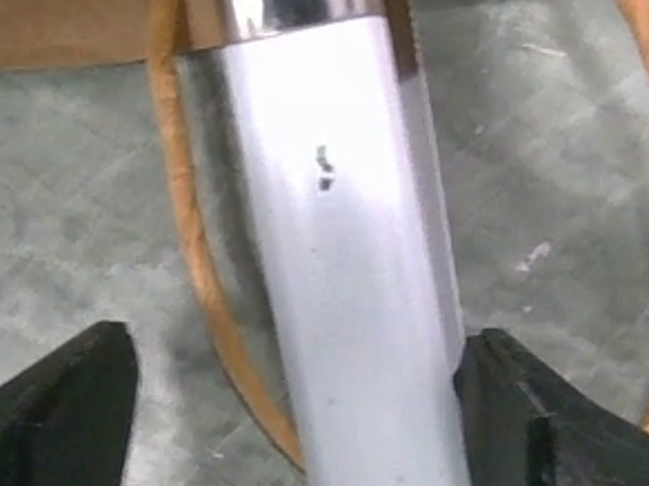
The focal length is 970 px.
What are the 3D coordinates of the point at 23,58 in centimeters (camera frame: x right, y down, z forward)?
(-5.3, -3.2, 16.9)

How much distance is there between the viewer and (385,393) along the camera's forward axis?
0.132 m

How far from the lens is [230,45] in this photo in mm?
132

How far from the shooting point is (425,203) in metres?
0.137

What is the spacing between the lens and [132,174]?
0.171 meters

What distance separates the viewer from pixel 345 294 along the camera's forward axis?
0.131 metres

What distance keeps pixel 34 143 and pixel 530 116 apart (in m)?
0.088

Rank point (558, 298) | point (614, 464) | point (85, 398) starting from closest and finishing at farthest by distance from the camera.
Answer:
point (614, 464), point (85, 398), point (558, 298)

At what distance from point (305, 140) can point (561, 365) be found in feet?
0.199

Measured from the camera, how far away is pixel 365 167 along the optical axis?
13.0 centimetres

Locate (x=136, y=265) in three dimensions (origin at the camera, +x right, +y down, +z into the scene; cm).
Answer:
(-3.3, 0.4, 17.0)

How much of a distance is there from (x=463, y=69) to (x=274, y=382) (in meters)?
0.063

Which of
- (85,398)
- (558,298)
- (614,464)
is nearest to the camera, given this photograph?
(614,464)

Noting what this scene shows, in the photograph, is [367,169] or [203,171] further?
[203,171]

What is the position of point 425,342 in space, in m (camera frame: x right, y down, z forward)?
(0.014, 0.014, 0.133)

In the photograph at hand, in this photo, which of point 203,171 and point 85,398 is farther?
point 203,171

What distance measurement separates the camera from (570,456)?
91 millimetres

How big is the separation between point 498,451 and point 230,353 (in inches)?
2.42

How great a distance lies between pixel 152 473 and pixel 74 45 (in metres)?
0.076

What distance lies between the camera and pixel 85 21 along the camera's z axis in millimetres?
169

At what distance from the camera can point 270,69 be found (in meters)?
0.130

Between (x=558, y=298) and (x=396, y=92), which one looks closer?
(x=396, y=92)

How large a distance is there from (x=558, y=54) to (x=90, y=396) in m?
0.095
